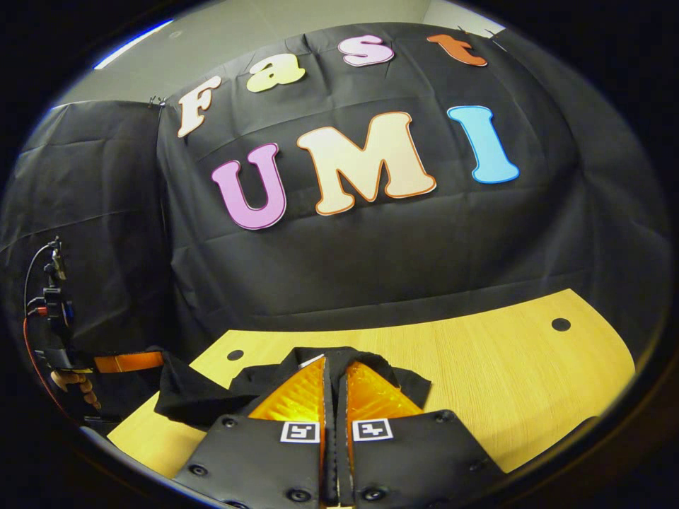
1. From where the camera sits, does the surface at (274, 204) lie nearer than the surface at (400, 133)?
no
2. The surface at (346, 182) and the surface at (228, 314): which one is nearer to the camera?
Of the surface at (346, 182) and the surface at (228, 314), the lower depth value goes to the surface at (346, 182).
3. is the surface at (175, 266) more distant from the lens than the surface at (451, 186)
yes
4. Estimate the real-world distance between the surface at (274, 204) and the surface at (451, 186).
As the crow flies, the surface at (274, 204) to the surface at (451, 186) is 22.2 inches.
5. 20 inches: is the surface at (372, 244) farther than that from the camera?
yes
